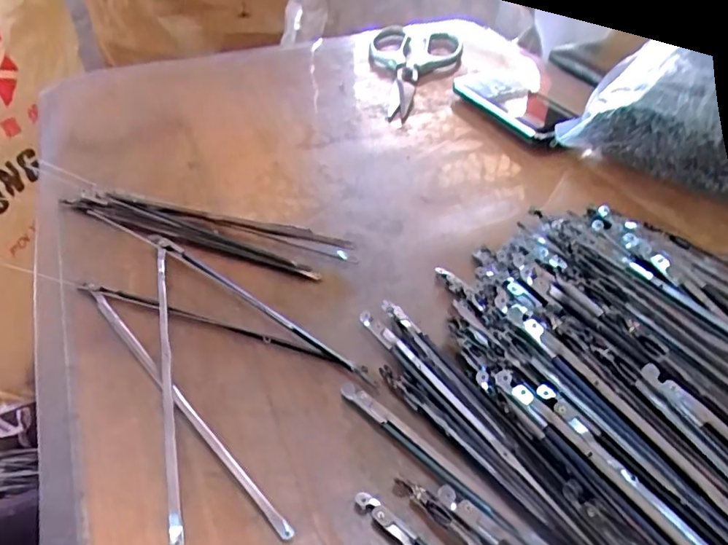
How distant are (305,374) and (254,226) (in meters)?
0.117

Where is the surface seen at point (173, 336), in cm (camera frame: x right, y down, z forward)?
(-10.0, 3.3, 28.9)

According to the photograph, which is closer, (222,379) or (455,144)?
(222,379)

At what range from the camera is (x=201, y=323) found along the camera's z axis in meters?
0.293

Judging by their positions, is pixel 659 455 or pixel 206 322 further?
pixel 206 322

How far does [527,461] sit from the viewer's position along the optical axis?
22.4 centimetres

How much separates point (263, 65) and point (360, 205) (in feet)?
0.909

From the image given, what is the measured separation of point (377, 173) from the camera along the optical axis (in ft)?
1.350

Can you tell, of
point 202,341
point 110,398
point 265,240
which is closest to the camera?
point 110,398

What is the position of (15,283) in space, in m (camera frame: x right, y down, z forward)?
(-0.461, 0.015, 0.731)

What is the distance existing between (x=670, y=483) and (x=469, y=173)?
0.269 m

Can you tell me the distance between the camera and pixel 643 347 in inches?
9.00

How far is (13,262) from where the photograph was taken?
756 millimetres

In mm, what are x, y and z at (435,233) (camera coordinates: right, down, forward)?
(46, -25, 354)

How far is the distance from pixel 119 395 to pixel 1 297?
604 mm

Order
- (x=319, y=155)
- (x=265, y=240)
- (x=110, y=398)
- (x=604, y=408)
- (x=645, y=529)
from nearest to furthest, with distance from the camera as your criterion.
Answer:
(x=645, y=529)
(x=604, y=408)
(x=110, y=398)
(x=265, y=240)
(x=319, y=155)

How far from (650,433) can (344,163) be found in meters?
0.285

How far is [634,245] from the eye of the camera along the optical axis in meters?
0.298

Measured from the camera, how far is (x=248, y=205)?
367 millimetres

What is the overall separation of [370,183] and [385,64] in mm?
230

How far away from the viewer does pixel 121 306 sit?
30.1cm

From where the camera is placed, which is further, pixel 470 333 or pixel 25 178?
pixel 25 178

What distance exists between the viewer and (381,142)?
1.468 ft
